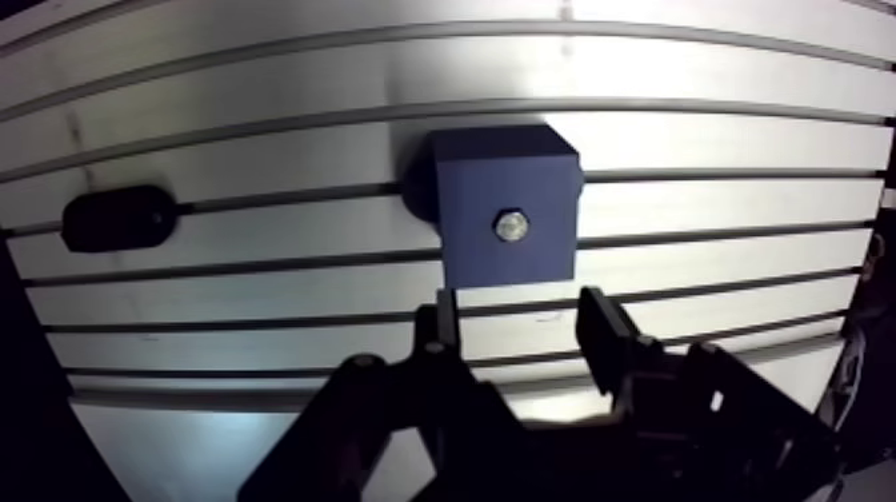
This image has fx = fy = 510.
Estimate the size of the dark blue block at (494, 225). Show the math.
Real span ~ 9.3 cm
Edge pixels: (487, 127), (499, 284)
Apparent span = sqrt((499 - 487)**2 + (284 - 127)**2) = 157 px
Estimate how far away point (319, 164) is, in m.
0.324
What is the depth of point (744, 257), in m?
0.362
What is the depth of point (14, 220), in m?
0.331
